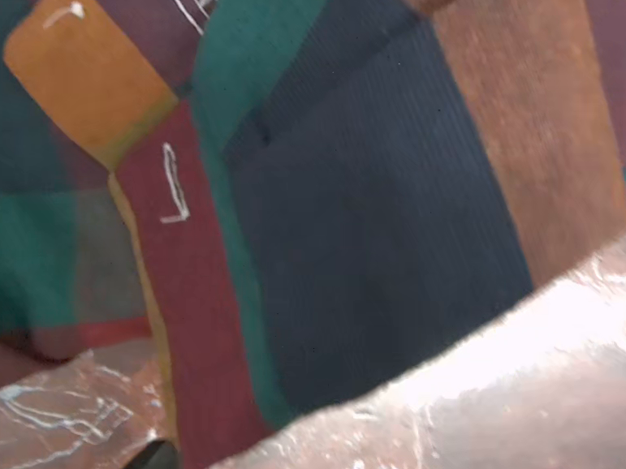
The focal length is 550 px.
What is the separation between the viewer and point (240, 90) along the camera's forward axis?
13.2 cm

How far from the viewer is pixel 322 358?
114mm

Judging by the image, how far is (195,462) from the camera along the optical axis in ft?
0.477

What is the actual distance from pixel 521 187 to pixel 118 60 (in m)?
0.112

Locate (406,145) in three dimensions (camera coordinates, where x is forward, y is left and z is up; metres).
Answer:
(0.097, -0.017, 0.015)

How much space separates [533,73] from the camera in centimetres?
8.9

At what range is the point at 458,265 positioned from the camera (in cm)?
9.4

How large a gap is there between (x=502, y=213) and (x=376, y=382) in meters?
0.038

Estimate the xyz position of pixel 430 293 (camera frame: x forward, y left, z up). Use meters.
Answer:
(0.097, -0.021, -0.010)

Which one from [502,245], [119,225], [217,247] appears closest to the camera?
[502,245]

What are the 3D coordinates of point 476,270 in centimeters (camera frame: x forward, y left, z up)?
(9.2, -2.9, -0.6)

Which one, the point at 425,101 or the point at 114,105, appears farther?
the point at 114,105

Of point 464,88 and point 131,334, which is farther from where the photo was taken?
point 131,334

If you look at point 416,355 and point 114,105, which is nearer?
point 416,355

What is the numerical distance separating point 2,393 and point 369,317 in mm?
132

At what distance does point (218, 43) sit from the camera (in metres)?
0.136

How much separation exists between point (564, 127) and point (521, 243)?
21mm

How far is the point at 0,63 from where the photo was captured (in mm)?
158

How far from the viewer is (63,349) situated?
0.170m

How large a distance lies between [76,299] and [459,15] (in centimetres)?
12.9

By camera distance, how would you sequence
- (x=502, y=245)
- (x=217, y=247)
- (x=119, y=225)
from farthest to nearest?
(x=119, y=225) > (x=217, y=247) > (x=502, y=245)

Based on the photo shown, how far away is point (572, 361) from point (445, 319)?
0.110 m

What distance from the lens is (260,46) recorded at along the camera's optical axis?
0.128m
